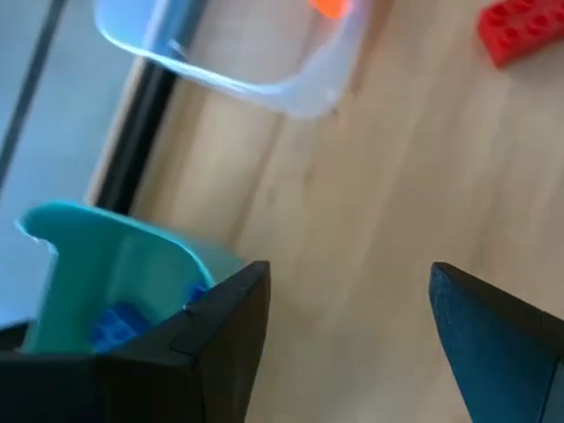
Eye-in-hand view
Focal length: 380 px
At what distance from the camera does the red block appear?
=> The red block sits about 8.6 inches away.
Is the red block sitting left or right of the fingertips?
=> Confirmed: right.
